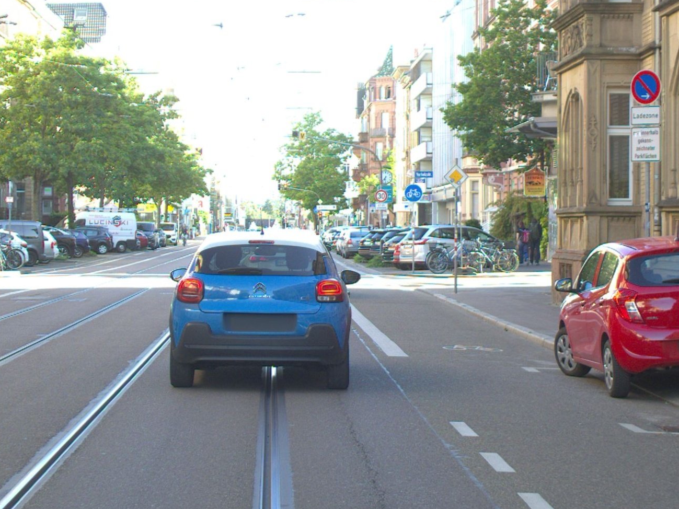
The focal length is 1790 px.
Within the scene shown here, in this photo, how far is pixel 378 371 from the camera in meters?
19.2

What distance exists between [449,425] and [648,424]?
195cm

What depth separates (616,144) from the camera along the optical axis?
3217cm

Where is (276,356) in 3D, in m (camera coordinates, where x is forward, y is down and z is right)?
(15.99, 0.91, -0.57)

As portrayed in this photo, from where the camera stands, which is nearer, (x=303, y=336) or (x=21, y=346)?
(x=303, y=336)

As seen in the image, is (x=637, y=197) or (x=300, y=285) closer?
(x=300, y=285)

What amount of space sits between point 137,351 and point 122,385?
446 cm

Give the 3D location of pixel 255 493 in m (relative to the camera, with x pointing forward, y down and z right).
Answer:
(10.16, 1.35, -0.48)

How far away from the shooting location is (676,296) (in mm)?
16733

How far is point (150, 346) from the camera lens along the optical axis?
22363 millimetres

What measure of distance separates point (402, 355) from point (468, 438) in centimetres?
830

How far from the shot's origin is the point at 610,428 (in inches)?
566

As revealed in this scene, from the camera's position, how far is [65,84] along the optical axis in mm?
75622

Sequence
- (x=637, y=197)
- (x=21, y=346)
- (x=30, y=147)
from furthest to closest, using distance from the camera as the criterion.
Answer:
(x=30, y=147), (x=637, y=197), (x=21, y=346)

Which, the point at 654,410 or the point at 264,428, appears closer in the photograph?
the point at 264,428

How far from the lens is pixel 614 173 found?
3218 centimetres

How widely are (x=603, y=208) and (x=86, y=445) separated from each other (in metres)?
20.7

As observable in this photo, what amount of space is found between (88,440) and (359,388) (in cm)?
406

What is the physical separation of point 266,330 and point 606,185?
1720 centimetres

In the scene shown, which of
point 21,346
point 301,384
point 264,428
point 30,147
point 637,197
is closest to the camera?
point 264,428

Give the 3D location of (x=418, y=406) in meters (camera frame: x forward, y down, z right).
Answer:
(15.53, 1.31, 0.69)

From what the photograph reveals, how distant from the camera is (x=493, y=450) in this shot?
12.6 metres

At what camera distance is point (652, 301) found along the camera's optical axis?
16763 millimetres
